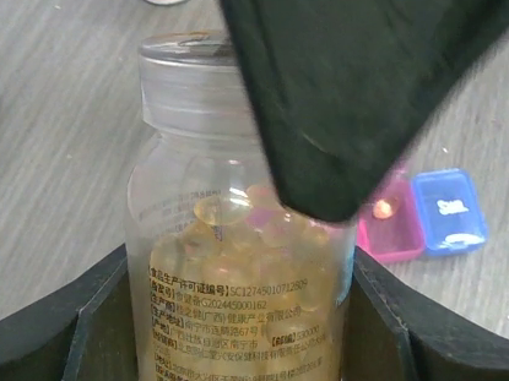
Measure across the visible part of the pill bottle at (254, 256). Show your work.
Real size ≈ 4.5 cm
Opposite edges: (128, 256), (351, 256)
Size in pixels = 351 − 128 = 223 px
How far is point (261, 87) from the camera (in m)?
0.065
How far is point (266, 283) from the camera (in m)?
0.096
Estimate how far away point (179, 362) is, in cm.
10.5
